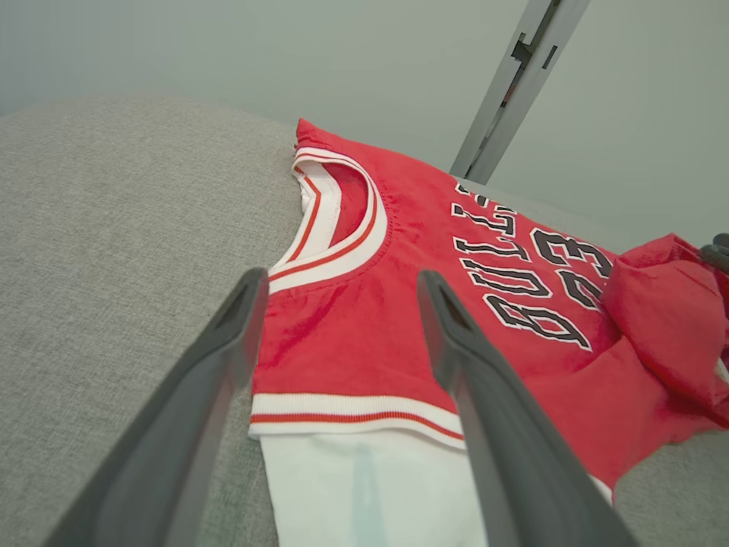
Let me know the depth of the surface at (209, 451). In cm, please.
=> Approx. 6.6 cm.
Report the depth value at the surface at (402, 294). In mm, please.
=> Approx. 213 mm.
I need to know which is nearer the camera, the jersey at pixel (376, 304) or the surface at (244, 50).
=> The jersey at pixel (376, 304).
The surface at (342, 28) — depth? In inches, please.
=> Approx. 22.7 in.
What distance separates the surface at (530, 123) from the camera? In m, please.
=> Approx. 0.655 m.
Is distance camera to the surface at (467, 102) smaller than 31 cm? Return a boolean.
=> False
